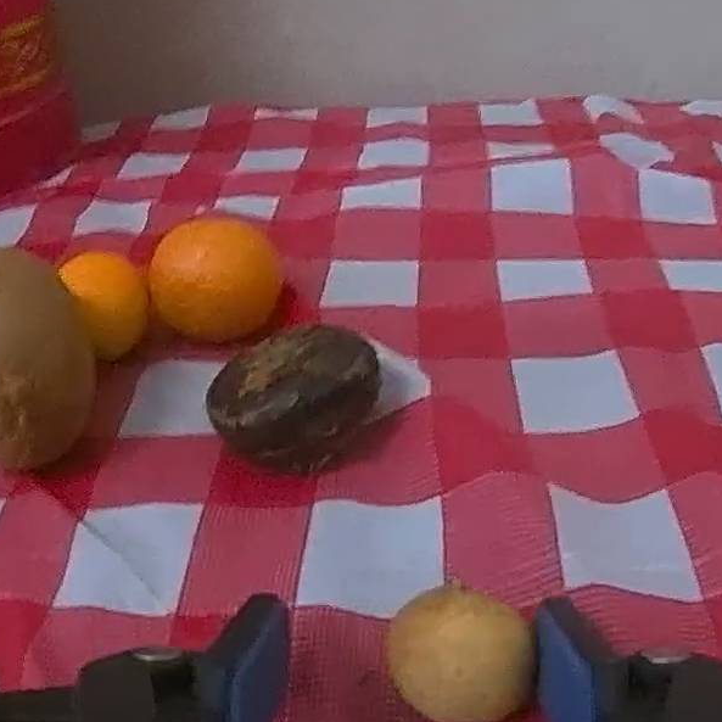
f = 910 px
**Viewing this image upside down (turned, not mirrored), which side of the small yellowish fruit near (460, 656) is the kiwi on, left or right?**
right

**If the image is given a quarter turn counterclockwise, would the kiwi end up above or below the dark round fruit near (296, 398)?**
below

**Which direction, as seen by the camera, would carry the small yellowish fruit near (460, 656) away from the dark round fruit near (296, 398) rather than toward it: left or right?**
right

